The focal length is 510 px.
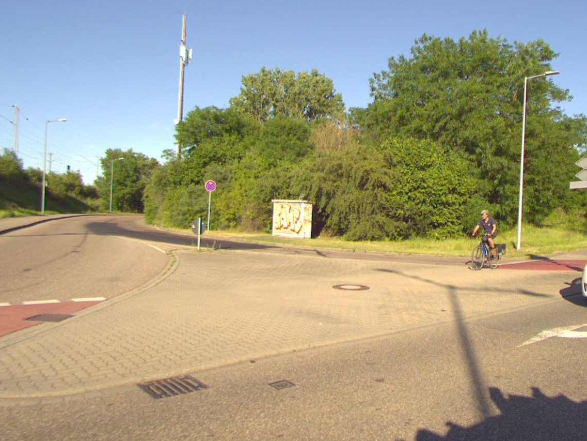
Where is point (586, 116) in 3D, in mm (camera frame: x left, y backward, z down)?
(-21655, -36359, -7406)

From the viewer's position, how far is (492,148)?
3051cm

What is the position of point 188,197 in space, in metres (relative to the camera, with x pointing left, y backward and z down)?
(7.25, -36.47, -1.55)

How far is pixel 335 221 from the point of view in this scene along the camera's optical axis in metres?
27.9

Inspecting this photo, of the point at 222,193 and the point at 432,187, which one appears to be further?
the point at 222,193

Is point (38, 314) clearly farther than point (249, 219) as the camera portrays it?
No

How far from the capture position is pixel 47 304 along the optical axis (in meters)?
8.06

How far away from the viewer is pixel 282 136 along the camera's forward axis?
37.4m

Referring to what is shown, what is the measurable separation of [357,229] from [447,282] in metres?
16.0

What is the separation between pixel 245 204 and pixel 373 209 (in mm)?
9829

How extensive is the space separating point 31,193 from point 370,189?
50996 mm

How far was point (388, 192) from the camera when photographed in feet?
89.5

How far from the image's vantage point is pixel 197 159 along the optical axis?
128 ft

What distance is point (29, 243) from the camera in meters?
17.9

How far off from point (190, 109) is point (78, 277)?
35625 millimetres

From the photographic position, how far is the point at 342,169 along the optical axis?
27.9 m

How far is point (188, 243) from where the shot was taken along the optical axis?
21955mm

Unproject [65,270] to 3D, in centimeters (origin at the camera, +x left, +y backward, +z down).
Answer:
(508, -1190, 108)

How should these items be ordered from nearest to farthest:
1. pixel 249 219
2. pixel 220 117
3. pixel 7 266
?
pixel 7 266, pixel 249 219, pixel 220 117

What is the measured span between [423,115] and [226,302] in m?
30.4

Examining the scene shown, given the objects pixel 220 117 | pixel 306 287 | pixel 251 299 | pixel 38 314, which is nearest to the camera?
pixel 38 314

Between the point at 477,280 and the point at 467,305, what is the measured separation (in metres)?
3.47

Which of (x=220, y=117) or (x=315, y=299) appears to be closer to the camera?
(x=315, y=299)
